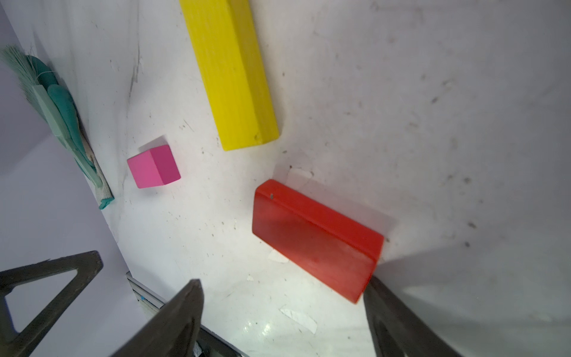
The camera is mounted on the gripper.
**Am I supposed to move up or down in my camera frame to point at the red block seen at 330,244? Answer in a sentence.**
In the wrist camera frame, the gripper points at the red block seen at 330,244 by going up.

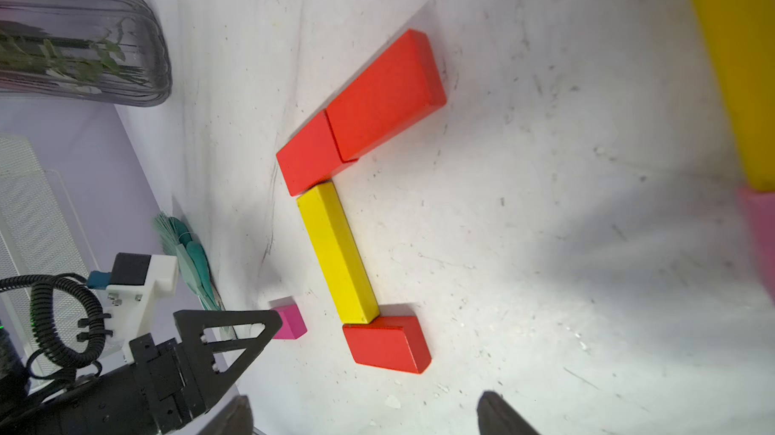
**Am I supposed to move up or down in my camera frame to point at the small red block seen at 309,159? Answer in a sentence.**
In the wrist camera frame, the gripper points at the small red block seen at 309,159 by going up.

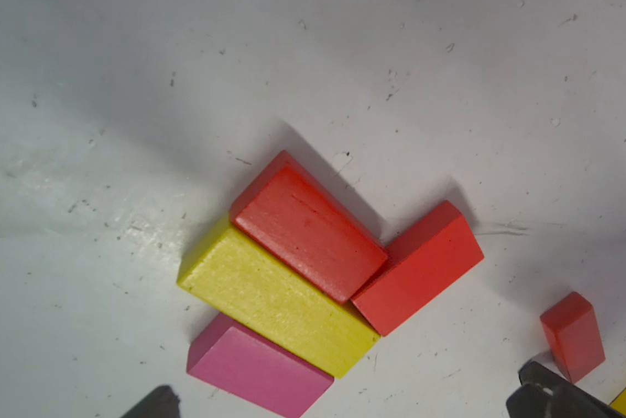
**Am I supposed to move up or down in my camera frame to point at the red block seen at 286,212? Answer in a sentence.**
In the wrist camera frame, the gripper points at the red block seen at 286,212 by going up.

